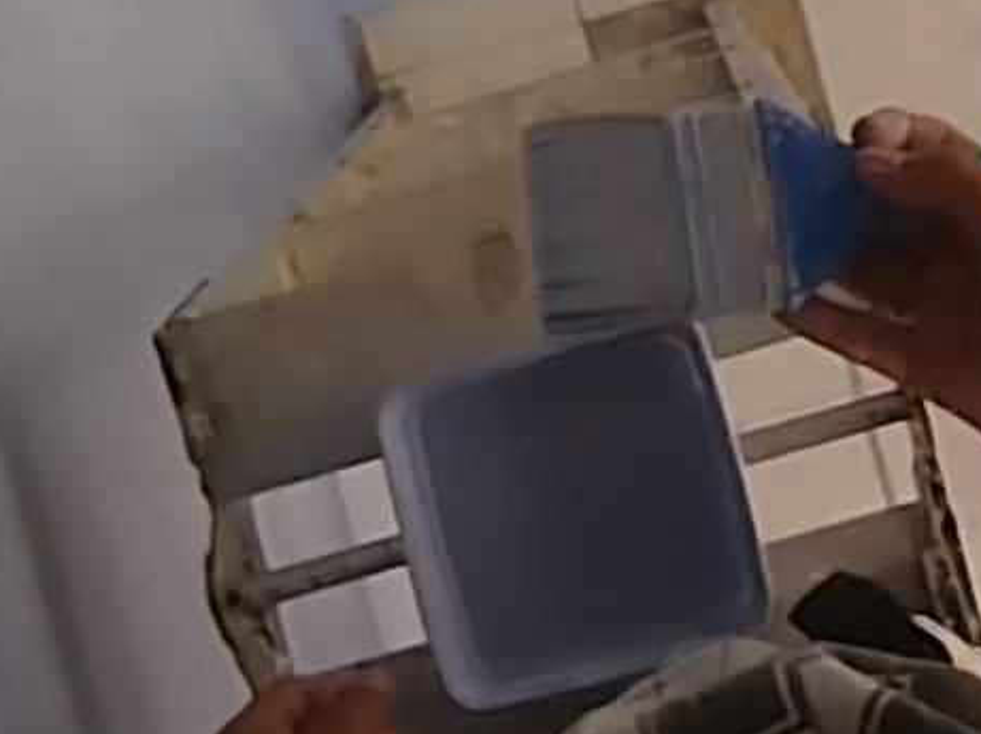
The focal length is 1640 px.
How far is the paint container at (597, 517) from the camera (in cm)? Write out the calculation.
Edges: (406, 561), (743, 470)
Actual size ≈ 17.3 cm
Size in the image = √((743 − 406)² + (561 − 470)²) = 349 px
Distance from the camera = focal length × actual size / size in the image = 1640 × 17.3 / 349 = 81.3 cm
